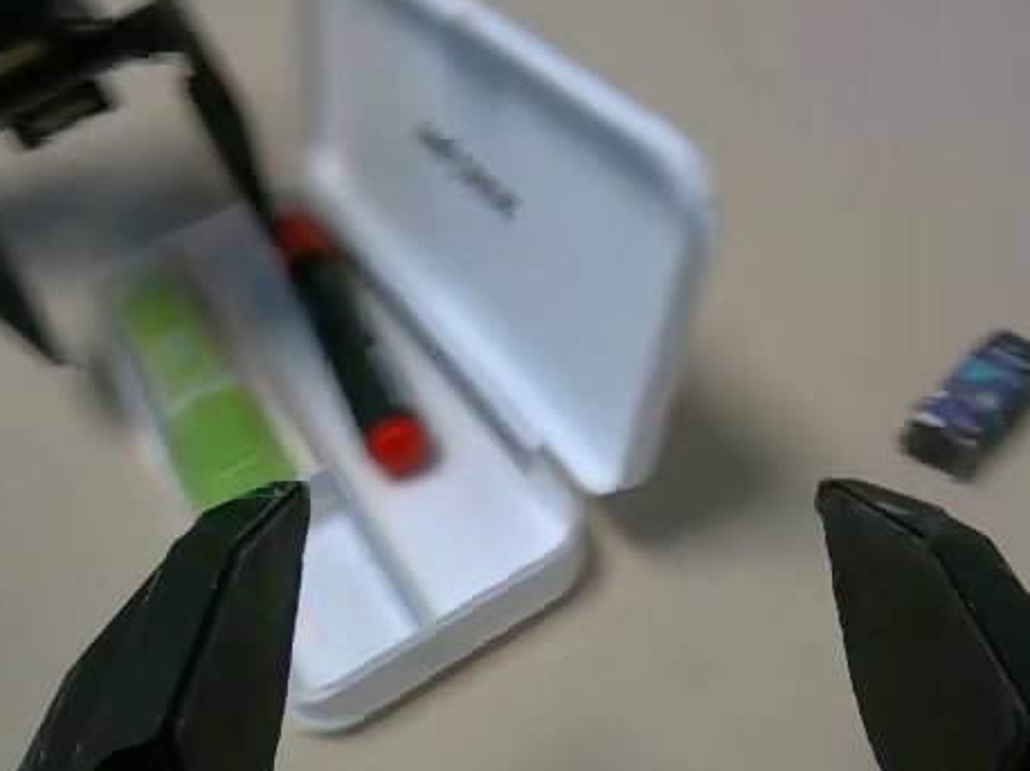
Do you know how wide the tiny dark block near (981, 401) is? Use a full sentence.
The span of the tiny dark block near (981, 401) from edge to edge is 0.022m.
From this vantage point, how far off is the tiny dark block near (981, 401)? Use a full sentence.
Seen from the camera, the tiny dark block near (981, 401) lies at a depth of 0.226m.
